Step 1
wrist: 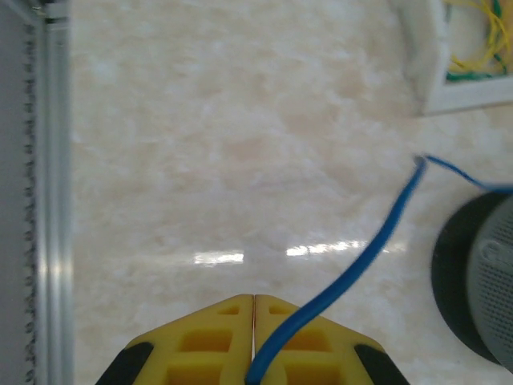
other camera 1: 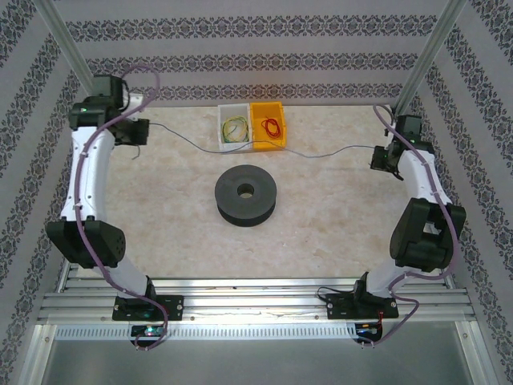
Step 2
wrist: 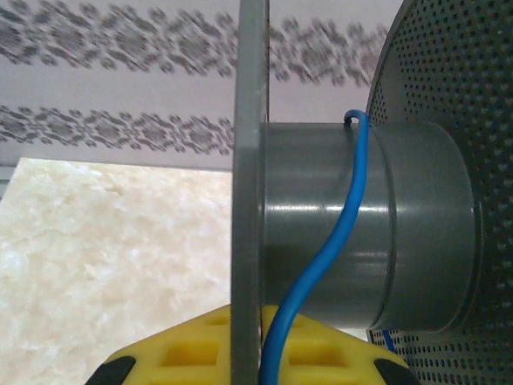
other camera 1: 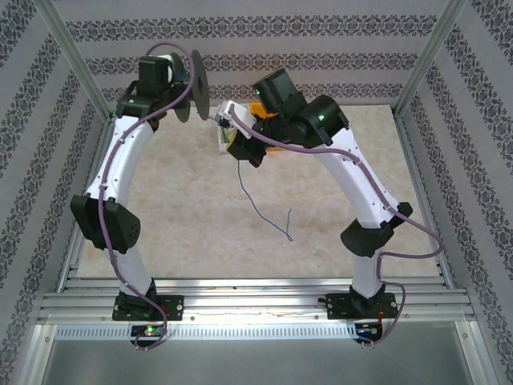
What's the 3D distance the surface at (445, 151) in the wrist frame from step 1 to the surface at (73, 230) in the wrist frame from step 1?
roughly 45.5cm
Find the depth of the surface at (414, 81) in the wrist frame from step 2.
roughly 14.3cm
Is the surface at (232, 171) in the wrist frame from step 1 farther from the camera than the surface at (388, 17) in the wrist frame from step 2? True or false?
true
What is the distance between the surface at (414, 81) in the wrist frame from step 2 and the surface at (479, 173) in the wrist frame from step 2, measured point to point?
roughly 5.4cm
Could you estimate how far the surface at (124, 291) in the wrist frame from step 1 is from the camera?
roughly 37.1cm
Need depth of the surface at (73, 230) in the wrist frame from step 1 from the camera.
roughly 38.1cm
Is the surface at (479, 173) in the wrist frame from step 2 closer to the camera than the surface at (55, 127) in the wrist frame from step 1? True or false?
true
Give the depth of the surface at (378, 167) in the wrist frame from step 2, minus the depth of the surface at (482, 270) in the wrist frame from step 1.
-16.8cm
